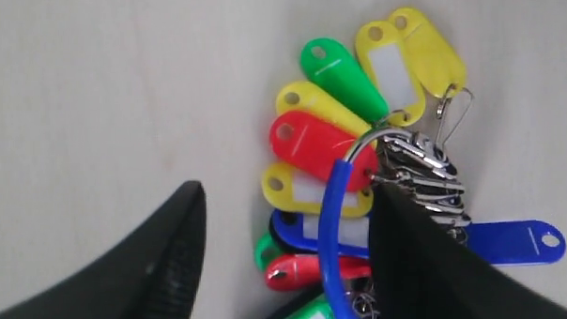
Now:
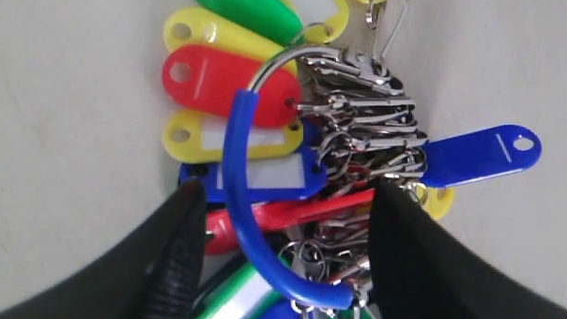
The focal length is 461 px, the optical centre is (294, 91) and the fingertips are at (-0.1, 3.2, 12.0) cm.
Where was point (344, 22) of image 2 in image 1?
[421, 112]
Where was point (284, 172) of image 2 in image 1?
[355, 232]
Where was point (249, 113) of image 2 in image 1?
[345, 181]
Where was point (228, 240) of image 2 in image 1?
[296, 280]
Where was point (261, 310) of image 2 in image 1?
out of view
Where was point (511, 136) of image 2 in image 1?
[540, 231]
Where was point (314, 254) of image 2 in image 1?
[363, 306]
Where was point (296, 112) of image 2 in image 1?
[370, 181]
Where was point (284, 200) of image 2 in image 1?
[353, 256]
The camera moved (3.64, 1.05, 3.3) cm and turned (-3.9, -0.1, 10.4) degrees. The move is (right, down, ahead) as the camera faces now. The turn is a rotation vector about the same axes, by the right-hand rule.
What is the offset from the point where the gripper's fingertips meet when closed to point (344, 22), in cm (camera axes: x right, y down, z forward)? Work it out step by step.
Match in image 1: (421, 112)
Lens distortion: small
With the camera's turn undone = (421, 112) rotated by (3.9, 0.1, -10.4) degrees = (421, 57)
Parallax in x = 421 - 344 = 77 px
Pixels from centre = 421 - 294 = 127 px
Depth = (focal length × move right - pixels from centre × move ahead) / parallax = (461 × 3.64 - 127 × 3.3) / 77 = (1678.04 - 419.1) / 77 = 1258.94 / 77 = 16.3 cm
Right of the camera = (x - centre x) × depth / focal length = (344 - 294) × 16.3 / 461 = 1.8 cm
Down from the camera = (y - centre y) × depth / focal length = (22 - 91) × 16.3 / 461 = -2.4 cm
From the fingertips = (right, down, depth) - fingertips = (1.8, -2.4, 16.3) - (-0.1, 3.2, 12.0) = (1.9, -5.6, 4.3) cm
Between the fingers? no
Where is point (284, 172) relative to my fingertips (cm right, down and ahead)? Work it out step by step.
Match in image 1: (355, 232)
Lens distortion: small
With the camera's turn undone = (355, 232) rotated by (3.9, 0.1, -10.4) degrees = (376, 185)
Parallax in x = 376 - 284 = 92 px
Pixels from centre = 376 - 294 = 82 px
Depth = (focal length × move right - pixels from centre × move ahead) / parallax = (461 × 3.64 - 82 × 3.3) / 92 = (1678.04 - 270.6) / 92 = 1407.44 / 92 = 15.3 cm
Right of the camera = (x - centre x) × depth / focal length = (284 - 294) × 15.3 / 461 = -0.3 cm
Down from the camera = (y - centre y) × depth / focal length = (172 - 91) × 15.3 / 461 = 2.7 cm
From the fingertips = (right, down, depth) - fingertips = (-0.3, 2.7, 15.3) - (-0.1, 3.2, 12.0) = (-0.2, -0.5, 3.3) cm
Between the fingers? no
